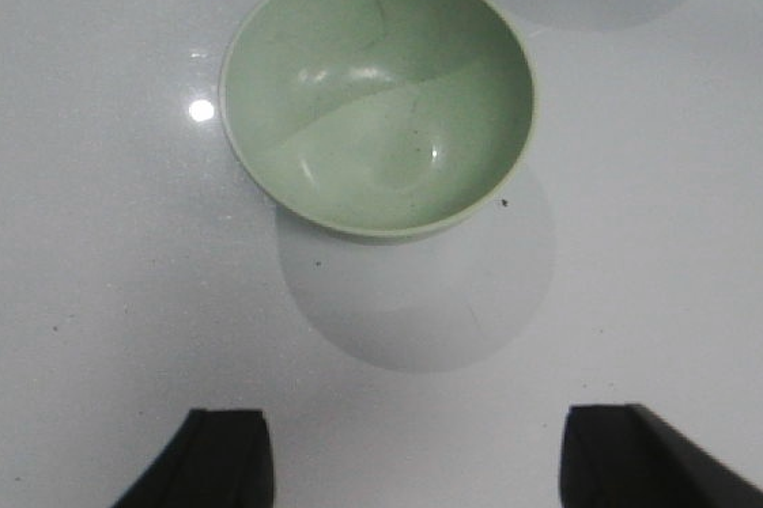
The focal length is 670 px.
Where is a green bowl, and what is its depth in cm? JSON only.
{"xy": [377, 84], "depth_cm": 35.3}
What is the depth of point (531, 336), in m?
0.320
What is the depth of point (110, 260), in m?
0.316
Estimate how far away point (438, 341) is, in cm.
31.7
